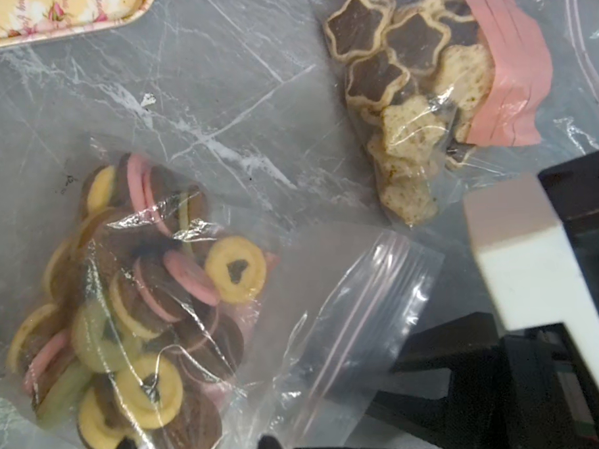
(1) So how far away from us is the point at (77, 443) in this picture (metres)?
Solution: 0.182
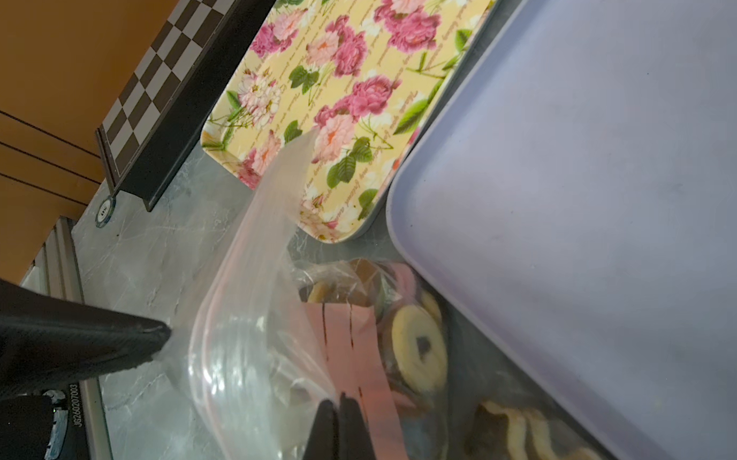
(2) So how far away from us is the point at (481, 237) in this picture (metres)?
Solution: 0.174
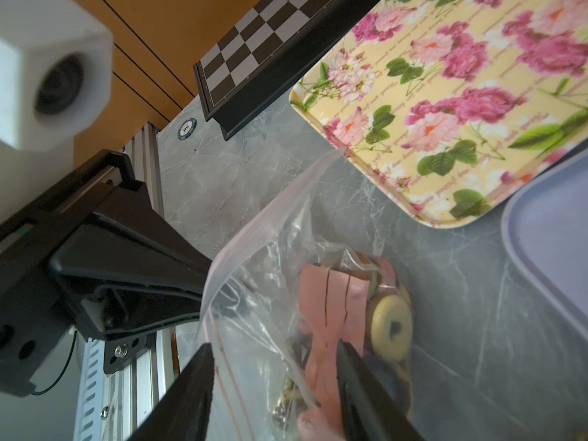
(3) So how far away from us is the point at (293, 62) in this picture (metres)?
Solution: 0.289
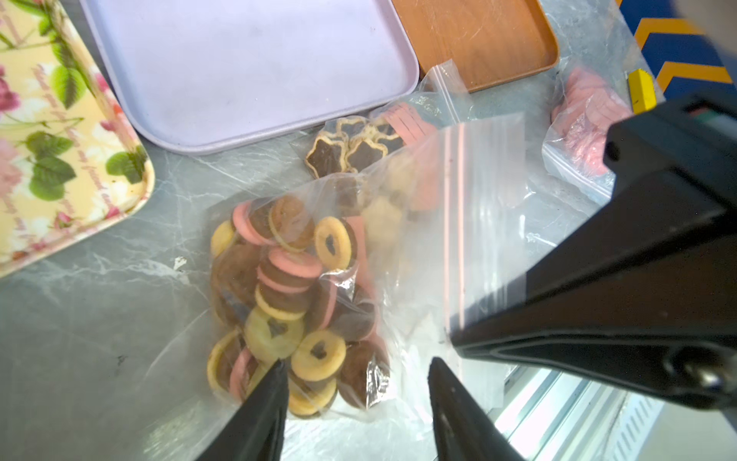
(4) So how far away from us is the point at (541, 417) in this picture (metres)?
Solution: 0.223
